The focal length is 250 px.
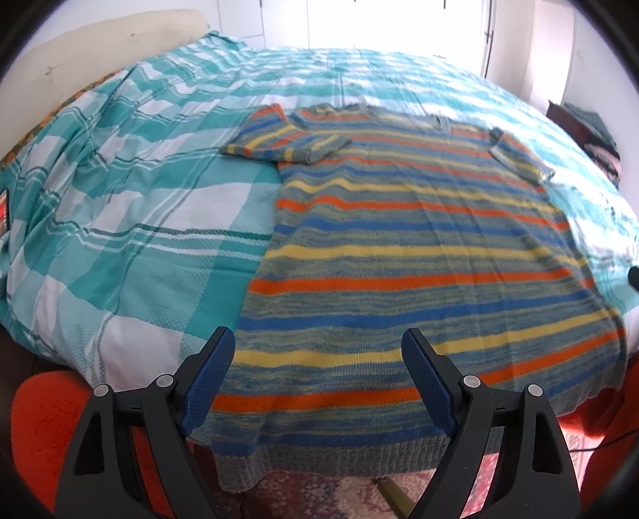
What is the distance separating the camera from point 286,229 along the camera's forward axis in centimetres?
19.3

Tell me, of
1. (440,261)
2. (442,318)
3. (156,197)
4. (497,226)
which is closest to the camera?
(442,318)

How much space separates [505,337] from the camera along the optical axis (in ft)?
0.412

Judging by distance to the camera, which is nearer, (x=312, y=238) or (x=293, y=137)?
(x=312, y=238)

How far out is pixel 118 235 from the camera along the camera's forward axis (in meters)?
0.212

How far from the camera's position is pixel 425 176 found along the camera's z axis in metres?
0.239

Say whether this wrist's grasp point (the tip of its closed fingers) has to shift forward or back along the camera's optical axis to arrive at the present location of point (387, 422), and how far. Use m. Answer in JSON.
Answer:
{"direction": "back", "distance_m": 0.023}

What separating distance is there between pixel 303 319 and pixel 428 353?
3.19 inches

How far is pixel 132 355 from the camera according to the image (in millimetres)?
125

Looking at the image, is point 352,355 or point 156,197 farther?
point 156,197

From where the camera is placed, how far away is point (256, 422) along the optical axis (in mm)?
106

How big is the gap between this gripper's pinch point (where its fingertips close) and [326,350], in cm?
1.6

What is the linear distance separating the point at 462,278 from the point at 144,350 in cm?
22.9

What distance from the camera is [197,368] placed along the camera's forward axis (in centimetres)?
7.7

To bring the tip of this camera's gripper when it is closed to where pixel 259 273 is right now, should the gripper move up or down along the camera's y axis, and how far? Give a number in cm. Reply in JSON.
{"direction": "up", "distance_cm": 2.8}

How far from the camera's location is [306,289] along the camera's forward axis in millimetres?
161

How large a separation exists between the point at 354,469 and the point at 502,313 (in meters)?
0.140

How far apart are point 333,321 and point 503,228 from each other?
0.622ft

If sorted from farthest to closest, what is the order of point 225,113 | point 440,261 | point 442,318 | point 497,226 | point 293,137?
point 225,113 > point 293,137 > point 497,226 > point 440,261 > point 442,318

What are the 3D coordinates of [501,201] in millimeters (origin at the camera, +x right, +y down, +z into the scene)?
(208, -71, 214)

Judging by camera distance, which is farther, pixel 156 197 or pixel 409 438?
pixel 156 197

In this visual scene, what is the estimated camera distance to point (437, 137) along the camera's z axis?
319 millimetres

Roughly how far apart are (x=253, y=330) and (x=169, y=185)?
0.776ft

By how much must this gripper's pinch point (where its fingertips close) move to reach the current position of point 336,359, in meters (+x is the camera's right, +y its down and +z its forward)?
(0.012, 0.019, 0.001)

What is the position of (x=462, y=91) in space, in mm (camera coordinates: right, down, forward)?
(458, -541, 530)

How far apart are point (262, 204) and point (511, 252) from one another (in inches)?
9.20

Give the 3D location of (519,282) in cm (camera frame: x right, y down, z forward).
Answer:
(16.5, 1.5, 15.0)
